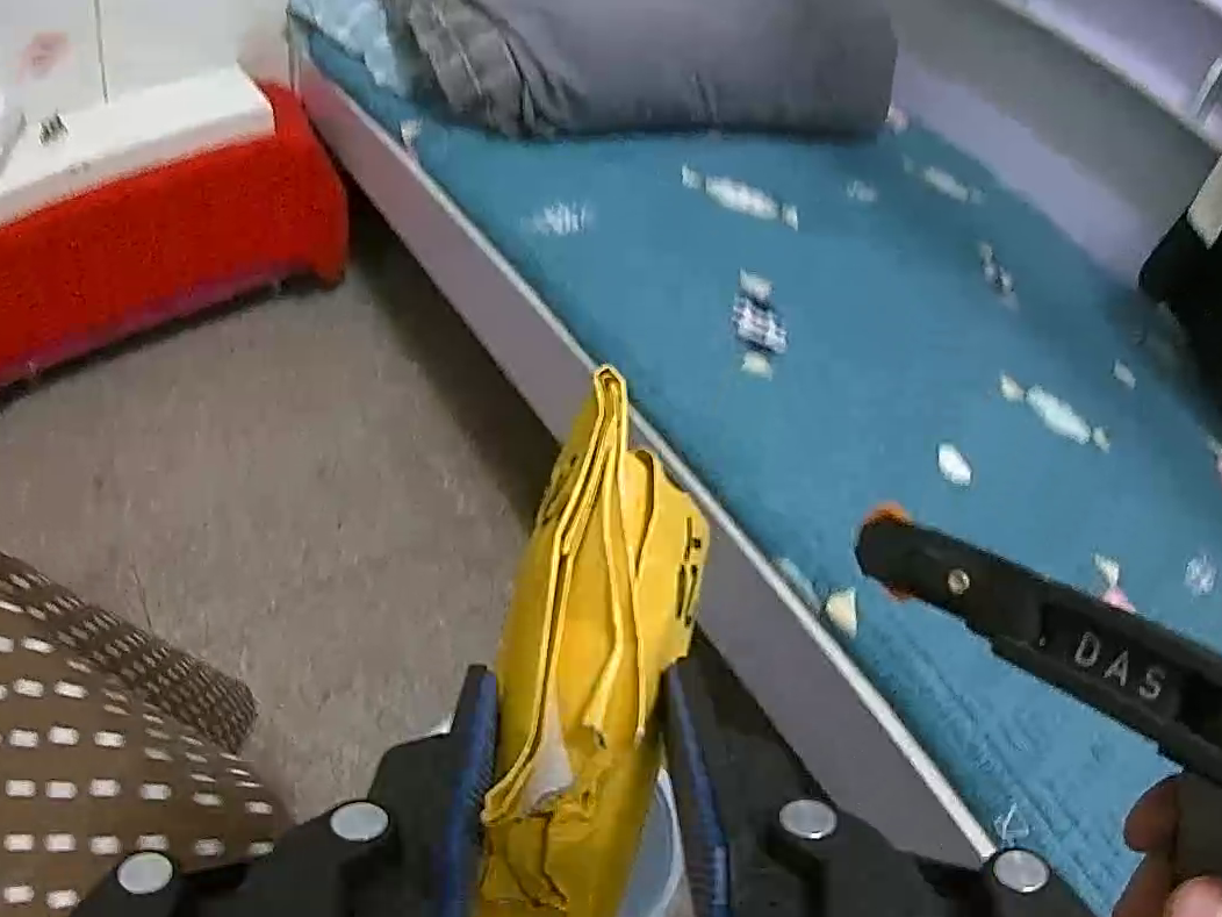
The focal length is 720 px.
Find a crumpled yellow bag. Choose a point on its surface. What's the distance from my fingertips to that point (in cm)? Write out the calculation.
Where the fingertips would meet: pixel (572, 691), depth ≈ 13.1 cm
Crumpled yellow bag: pixel (589, 659), depth ≈ 11.0 cm
Forward = object depth - fingertip depth = 11.0 - 13.1 = -2.1 cm
Right of the fingertips ≈ 0.3 cm
Down from the fingertips ≈ -1.1 cm
Distance = sqrt(forward^2 + right^2 + down^2) = sqrt((-2.1)^2 + 0.3^2 + (-1.1)^2) = 2.4 cm
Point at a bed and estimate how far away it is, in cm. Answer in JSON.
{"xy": [920, 380], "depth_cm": 70.5}
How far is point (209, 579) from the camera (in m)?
0.89
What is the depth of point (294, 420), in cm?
108.0
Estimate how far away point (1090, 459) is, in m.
0.69
